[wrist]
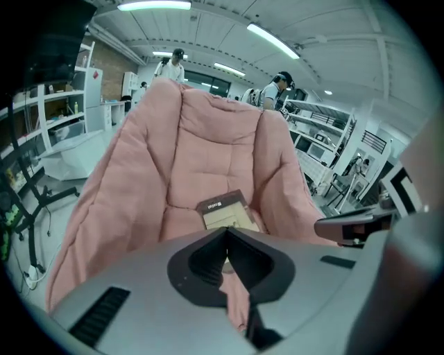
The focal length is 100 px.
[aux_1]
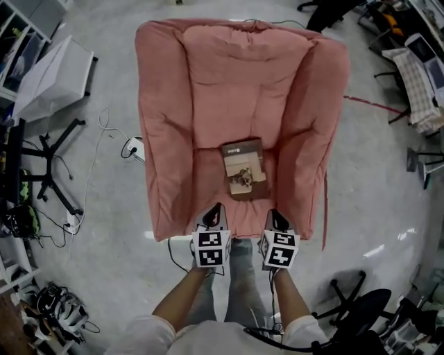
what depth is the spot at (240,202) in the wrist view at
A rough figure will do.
Roughly 0.37 m
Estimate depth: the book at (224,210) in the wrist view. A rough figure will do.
Roughly 0.35 m
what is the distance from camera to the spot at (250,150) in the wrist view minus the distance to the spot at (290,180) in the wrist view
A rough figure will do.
Roughly 0.12 m
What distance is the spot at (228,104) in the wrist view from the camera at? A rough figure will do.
Roughly 0.38 m
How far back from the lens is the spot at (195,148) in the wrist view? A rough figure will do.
Roughly 0.39 m
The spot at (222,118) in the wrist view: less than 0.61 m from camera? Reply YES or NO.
YES
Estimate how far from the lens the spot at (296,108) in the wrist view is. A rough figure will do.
Roughly 2.64 m
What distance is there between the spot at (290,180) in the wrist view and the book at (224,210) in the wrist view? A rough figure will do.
Roughly 0.27 m
